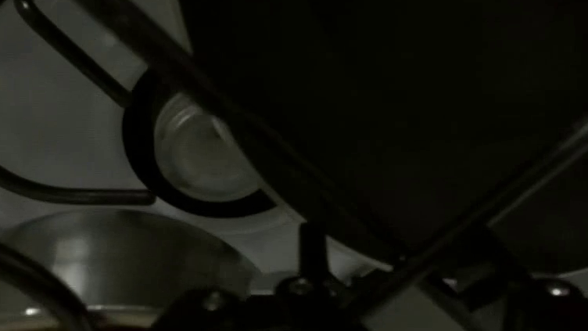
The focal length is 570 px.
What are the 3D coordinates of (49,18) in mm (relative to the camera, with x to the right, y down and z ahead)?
(-92, -55, 219)

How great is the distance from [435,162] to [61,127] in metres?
0.161

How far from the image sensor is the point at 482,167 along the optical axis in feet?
0.732

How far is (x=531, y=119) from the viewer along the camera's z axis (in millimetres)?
219

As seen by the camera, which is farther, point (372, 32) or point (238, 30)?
point (372, 32)

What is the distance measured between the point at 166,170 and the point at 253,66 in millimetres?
110

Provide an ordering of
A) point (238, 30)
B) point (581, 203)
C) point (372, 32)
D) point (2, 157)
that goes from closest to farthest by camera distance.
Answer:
point (238, 30)
point (372, 32)
point (581, 203)
point (2, 157)

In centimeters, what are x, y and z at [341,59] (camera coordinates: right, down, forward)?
(1.6, -3.5, 19.5)

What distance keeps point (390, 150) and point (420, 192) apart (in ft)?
0.066

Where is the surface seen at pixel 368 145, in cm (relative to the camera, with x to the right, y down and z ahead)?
(2.7, -0.7, 21.1)

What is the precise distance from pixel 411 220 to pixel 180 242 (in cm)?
8.7

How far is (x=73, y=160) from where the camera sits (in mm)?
264

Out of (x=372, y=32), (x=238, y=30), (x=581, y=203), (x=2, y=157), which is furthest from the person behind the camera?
(x=2, y=157)

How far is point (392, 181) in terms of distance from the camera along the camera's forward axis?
215mm

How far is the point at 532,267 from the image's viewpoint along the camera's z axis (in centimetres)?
22.4

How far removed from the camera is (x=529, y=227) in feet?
0.736

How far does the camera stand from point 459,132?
218mm

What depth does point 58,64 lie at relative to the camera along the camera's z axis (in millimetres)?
237

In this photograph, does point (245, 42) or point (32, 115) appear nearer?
point (245, 42)

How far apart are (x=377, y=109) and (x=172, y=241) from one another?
87 mm

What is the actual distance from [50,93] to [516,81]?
186mm

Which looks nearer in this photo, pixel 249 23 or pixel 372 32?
pixel 249 23

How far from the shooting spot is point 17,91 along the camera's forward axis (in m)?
0.239
